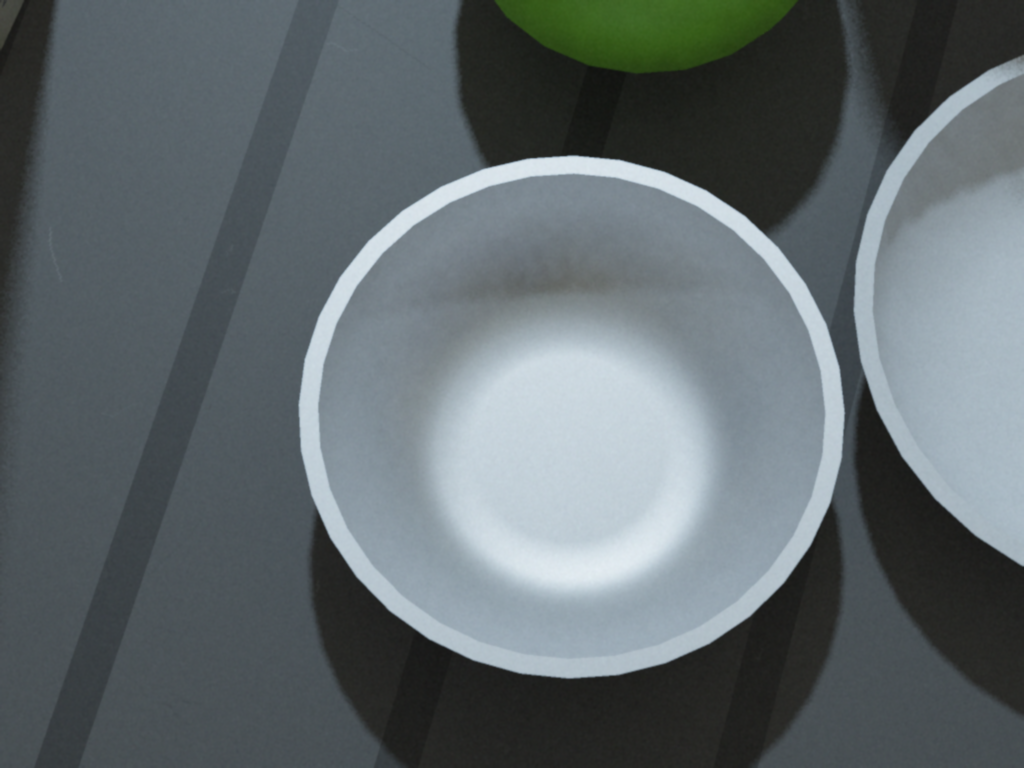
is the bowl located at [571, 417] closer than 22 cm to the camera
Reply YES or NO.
NO.
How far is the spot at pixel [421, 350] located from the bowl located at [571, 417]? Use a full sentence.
The spot at pixel [421, 350] and the bowl located at [571, 417] sit about 2.8 cm from each other.
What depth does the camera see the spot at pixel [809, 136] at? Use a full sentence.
Along the camera's viewing axis, the spot at pixel [809, 136] is 46.3 cm out.
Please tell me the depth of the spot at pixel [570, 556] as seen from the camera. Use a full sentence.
The camera is separated from the spot at pixel [570, 556] by 43.5 cm.
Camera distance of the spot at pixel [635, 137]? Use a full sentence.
The z-distance from the camera to the spot at pixel [635, 137] is 46.2 cm.
